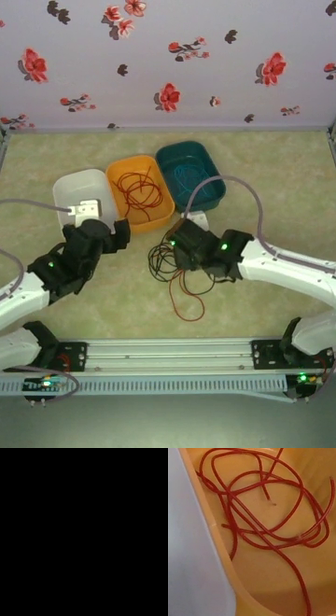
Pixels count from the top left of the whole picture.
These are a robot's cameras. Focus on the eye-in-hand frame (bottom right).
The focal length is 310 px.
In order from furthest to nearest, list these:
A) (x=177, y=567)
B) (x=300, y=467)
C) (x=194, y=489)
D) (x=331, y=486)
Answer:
(x=300, y=467) > (x=331, y=486) > (x=177, y=567) > (x=194, y=489)

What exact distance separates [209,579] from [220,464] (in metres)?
0.16

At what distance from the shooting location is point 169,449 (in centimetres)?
28.3

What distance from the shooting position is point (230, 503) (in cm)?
31.0

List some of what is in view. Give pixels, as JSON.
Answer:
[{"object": "orange bin", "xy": [322, 614]}]

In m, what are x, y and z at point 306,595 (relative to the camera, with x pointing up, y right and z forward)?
(-0.057, 0.048, 0.288)

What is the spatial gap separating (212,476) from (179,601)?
0.481ft

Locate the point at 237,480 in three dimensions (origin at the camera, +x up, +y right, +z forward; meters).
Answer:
(0.058, -0.017, 0.349)

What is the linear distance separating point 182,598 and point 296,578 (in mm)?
108

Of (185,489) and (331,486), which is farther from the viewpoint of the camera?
(331,486)

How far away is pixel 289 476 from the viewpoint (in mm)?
374

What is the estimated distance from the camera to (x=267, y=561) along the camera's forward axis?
0.982ft

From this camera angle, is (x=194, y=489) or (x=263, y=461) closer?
(x=194, y=489)

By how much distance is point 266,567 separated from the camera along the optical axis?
0.30 meters

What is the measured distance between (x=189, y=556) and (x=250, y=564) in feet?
0.19

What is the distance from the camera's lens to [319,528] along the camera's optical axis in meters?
0.34

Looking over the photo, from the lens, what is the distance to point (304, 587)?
0.29m

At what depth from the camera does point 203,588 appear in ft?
0.83
